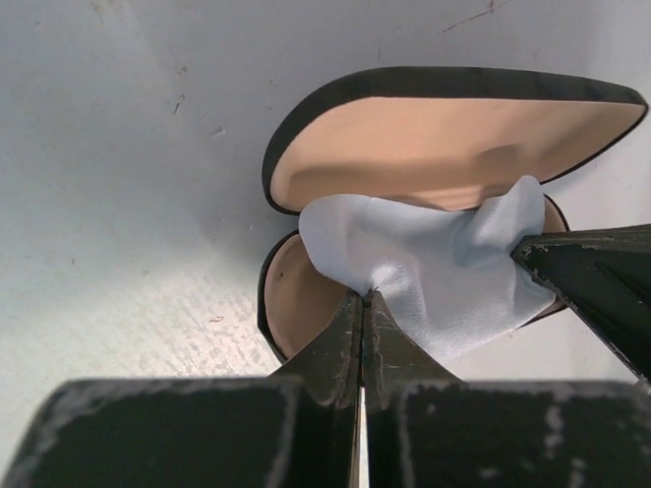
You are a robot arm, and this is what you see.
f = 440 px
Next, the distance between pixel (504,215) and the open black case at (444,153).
5.0 centimetres
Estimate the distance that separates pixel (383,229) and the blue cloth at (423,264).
2.3 centimetres
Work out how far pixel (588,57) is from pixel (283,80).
16.5 centimetres
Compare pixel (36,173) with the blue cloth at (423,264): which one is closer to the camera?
pixel (36,173)
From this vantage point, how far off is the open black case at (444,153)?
15.6 centimetres
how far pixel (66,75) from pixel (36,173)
2.6 centimetres
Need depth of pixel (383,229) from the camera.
15.8 centimetres
